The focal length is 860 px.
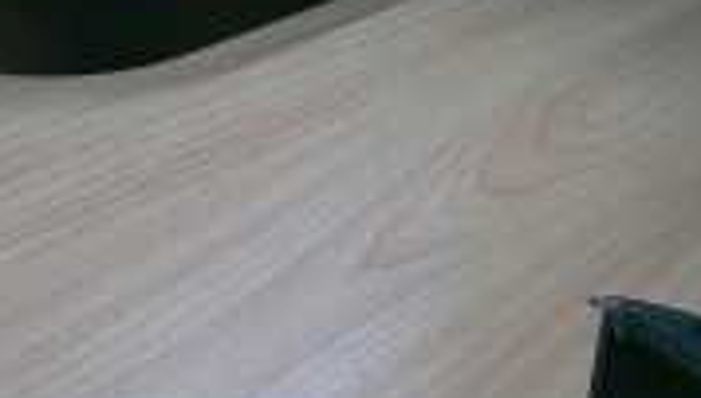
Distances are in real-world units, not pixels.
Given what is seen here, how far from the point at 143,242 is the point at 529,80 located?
144 millimetres

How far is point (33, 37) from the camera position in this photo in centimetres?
22.6

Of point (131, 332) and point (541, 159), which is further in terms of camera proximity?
point (541, 159)

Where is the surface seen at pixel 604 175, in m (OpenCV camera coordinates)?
(0.067, -0.005, 0.250)

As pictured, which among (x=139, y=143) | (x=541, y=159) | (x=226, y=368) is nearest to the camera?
(x=226, y=368)

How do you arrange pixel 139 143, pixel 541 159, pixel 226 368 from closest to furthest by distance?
1. pixel 226 368
2. pixel 139 143
3. pixel 541 159

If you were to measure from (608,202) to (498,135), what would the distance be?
1.38 inches

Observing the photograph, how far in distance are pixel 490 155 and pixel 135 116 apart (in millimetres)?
97

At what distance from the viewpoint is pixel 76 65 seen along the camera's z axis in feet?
0.770

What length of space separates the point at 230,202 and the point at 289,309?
0.121 feet

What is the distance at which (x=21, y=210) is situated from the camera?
190 millimetres

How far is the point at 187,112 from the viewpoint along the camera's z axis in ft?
0.768

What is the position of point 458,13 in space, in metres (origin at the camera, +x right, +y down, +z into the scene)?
(0.034, -0.062, 0.311)

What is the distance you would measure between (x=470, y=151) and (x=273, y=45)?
7.1 centimetres

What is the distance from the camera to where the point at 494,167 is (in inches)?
9.55

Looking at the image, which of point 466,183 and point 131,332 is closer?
point 131,332

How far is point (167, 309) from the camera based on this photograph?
0.577 ft

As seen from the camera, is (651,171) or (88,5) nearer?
(88,5)

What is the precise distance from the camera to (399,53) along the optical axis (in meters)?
0.282

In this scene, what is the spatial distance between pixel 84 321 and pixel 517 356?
0.092 meters

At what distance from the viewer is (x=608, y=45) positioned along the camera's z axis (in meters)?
0.313

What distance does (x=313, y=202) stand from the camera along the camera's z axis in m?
0.215

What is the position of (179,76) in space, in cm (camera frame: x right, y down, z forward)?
(-5.0, -3.5, 24.7)
